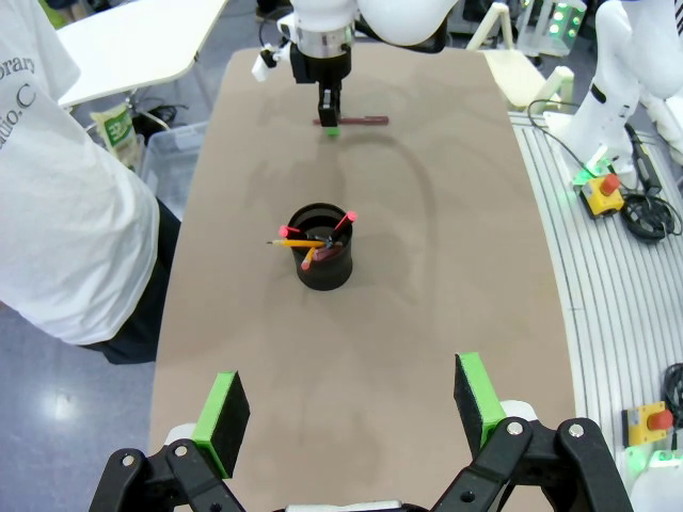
[request] Taking 70 in as the threshold, is the dark reddish-brown pen located at (x=358, y=120) beyond it from the camera? True or false?
[reply] false
[request] Give the depth of the white T-shirt located at (x=53, y=213) relative to the camera. Answer in inches. No need to be exact. Number only.
[reply] 18
[request] depth from camera for the spot at pixel (x=213, y=246)
Answer in inches. No need to be exact. Number only.
[reply] 23
[request] Distance from camera to the spot at pixel (x=107, y=432): does it exceed 100 in? True or false?
[reply] false
[request] Please report the distance between the lens and the spot at pixel (x=613, y=317). Answer in inches. No need to be exact. Number only.
[reply] 26
[request] the spot at pixel (x=553, y=156) vs the spot at pixel (x=504, y=64), which is further away
[reply] spot at pixel (x=504, y=64)
[request] What's the length of the vector from the white T-shirt located at (x=53, y=213) to the spot at pixel (x=155, y=67)? Answer in inches. No need to be exact. Number only.
[reply] 22
